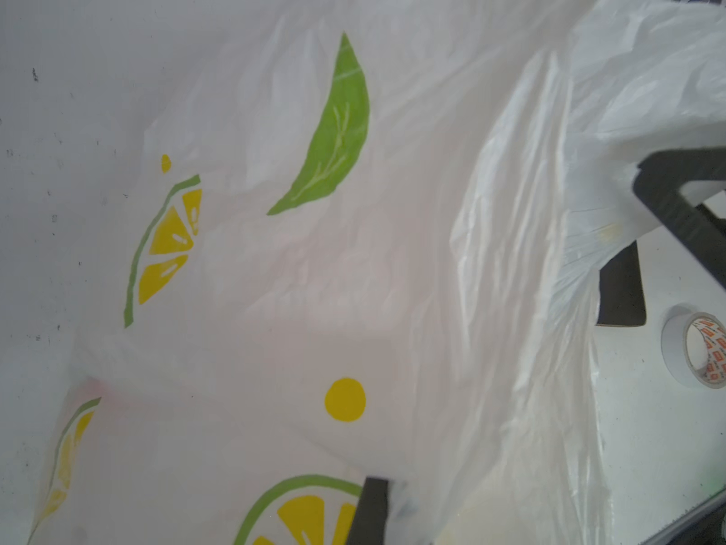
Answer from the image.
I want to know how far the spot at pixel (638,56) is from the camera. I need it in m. 0.082
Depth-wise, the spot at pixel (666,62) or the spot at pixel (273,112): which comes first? spot at pixel (666,62)
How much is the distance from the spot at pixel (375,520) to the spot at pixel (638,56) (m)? 0.127
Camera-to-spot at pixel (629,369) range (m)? 0.360
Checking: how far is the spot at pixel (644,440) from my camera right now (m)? 0.341
